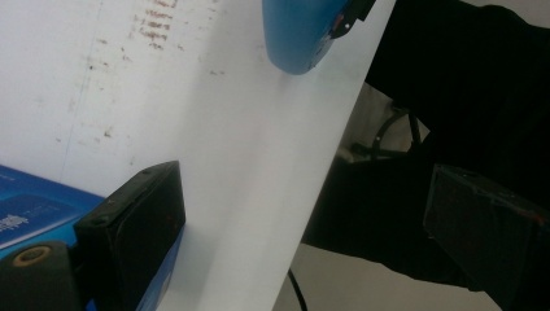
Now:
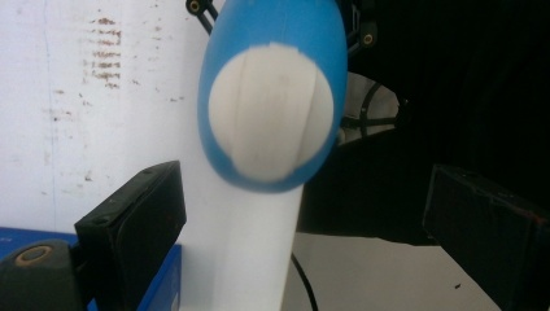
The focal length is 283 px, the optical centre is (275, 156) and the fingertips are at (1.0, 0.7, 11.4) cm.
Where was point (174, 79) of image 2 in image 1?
[219, 52]
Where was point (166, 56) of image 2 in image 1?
[217, 28]
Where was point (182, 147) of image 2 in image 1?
[211, 119]
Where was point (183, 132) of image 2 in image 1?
[215, 107]
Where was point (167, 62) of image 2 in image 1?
[216, 35]
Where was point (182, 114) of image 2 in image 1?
[218, 89]
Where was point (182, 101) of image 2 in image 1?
[222, 76]
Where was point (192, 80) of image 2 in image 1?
[237, 57]
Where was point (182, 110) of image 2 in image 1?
[219, 85]
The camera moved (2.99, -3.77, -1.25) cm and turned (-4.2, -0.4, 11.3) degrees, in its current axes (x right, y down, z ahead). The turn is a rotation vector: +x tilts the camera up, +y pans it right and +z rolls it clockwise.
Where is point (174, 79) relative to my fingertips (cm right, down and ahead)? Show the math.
Match in image 1: (219, 52)
Lens distortion: small
Without the rotation = (219, 52) rotated by (4.2, 0.4, -11.3) degrees = (198, 41)
Parallax in y = 41 - 79 = -38 px
Pixels from centre = 41 - 156 = -115 px
Depth = (focal length * move down - pixels from centre * move ahead) / parallax = (283 * (-3.77) - (-115) * (-1.25)) / (-38) = (-1066.91 - 143.75) / (-38) = -1210.66 / (-38) = 31.9 cm
Right of the camera = (x - centre x) * depth / focal length = (174 - 275) * 31.9 / 283 = -11.4 cm
Down from the camera = (y - centre y) * depth / focal length = (79 - 156) * 31.9 / 283 = -8.7 cm
Offset = (right, down, depth) - fingertips = (-11.4, -8.7, 31.9) - (1.0, 0.7, 11.4) = (-12.4, -9.4, 20.5) cm
Between the fingers? no
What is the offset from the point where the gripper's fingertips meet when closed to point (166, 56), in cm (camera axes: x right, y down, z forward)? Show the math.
Match in image 1: (217, 28)
Lens distortion: small
Without the rotation = (217, 28) rotated by (4.2, 0.4, -11.3) degrees = (190, 17)
Parallax in y = 17 - 56 = -39 px
Pixels from centre = 17 - 156 = -139 px
Depth = (focal length * move down - pixels from centre * move ahead) / parallax = (283 * (-3.77) - (-139) * (-1.25)) / (-39) = (-1066.91 - 173.75) / (-39) = -1240.66 / (-39) = 31.8 cm
Right of the camera: about -12.3 cm
Down from the camera: about -11.4 cm
Offset = (right, down, depth) - fingertips = (-12.3, -11.4, 31.8) - (1.0, 0.7, 11.4) = (-13.3, -12.1, 20.4) cm
Between the fingers? no
